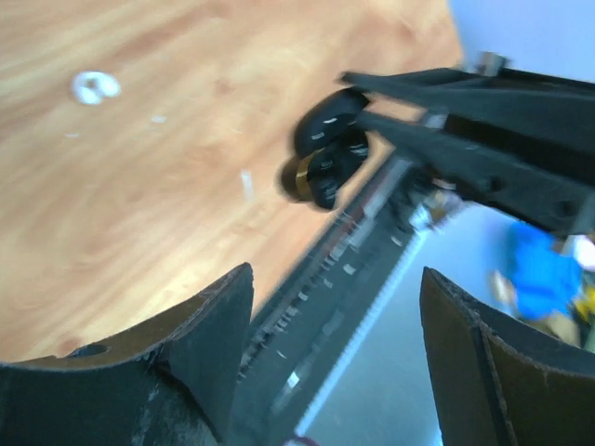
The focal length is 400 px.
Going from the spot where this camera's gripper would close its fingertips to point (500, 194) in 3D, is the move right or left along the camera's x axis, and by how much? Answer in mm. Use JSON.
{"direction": "right", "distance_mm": 80}

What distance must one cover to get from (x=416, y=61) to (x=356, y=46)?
150 mm

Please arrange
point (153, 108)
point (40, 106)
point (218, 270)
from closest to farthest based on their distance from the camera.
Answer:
point (40, 106), point (153, 108), point (218, 270)

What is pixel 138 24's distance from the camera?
0.354 m

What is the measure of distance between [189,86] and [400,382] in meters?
0.527

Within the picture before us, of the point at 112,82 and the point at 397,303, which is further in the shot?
the point at 397,303

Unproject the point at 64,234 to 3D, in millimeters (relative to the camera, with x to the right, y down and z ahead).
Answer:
(-176, 9, 324)

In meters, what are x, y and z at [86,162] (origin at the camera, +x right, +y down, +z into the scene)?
(-0.164, -0.048, 0.332)

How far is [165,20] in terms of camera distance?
36.9 centimetres

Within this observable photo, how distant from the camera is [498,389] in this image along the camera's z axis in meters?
0.074

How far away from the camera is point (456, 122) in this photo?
0.621ft

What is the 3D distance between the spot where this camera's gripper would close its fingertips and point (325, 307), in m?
0.375

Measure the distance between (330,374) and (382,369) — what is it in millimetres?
117

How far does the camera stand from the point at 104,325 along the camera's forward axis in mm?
344

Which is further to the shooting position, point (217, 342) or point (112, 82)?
point (112, 82)

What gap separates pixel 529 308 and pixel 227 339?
3.286 feet

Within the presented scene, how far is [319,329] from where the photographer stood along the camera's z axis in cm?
50.6

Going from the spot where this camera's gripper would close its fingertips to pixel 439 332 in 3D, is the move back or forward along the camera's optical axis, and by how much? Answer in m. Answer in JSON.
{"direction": "back", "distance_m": 0.034}

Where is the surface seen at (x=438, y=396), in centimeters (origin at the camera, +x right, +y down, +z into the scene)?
(4.2, 5.2, 11.6)

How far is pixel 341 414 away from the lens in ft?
1.762

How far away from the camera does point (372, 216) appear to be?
570 millimetres

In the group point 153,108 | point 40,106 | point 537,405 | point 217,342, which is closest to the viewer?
point 537,405

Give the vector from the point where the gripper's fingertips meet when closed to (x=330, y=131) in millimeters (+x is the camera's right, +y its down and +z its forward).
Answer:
(1, -60, 30)

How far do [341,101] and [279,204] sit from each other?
0.285 meters

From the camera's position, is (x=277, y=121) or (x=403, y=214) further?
(x=403, y=214)

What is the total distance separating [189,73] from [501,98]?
0.299 meters

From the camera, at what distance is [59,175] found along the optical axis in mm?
320
